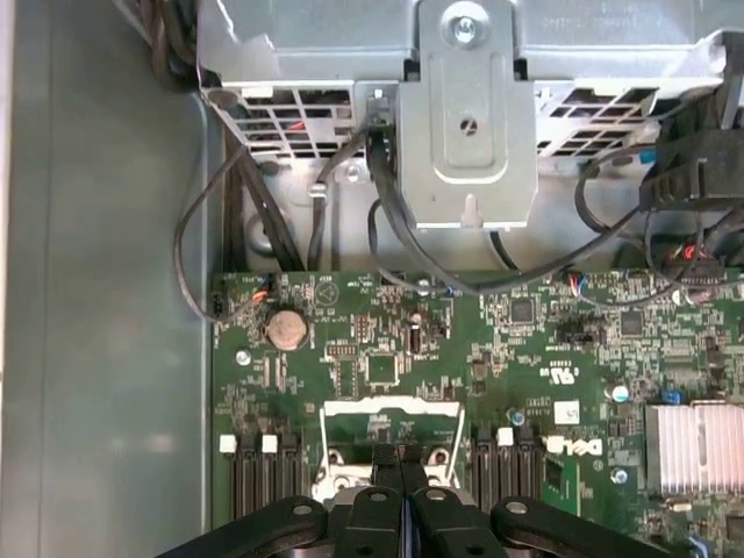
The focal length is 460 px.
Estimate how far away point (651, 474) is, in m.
0.233
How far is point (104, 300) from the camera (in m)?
0.149
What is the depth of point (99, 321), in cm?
14.6
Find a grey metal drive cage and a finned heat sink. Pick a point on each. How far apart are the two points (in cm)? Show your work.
Grey metal drive cage: at (465, 116), depth: about 16.3 cm
Finned heat sink: at (696, 446), depth: about 22.8 cm
Gap in the image plane: about 19.1 cm
Depth gap = 22.8 - 16.3 = 6.5 cm
Straight-line distance = sqrt(gap in the image plane^2 + depth gap^2) = sqrt(19.1^2 + 6.5^2) = 20.2 cm
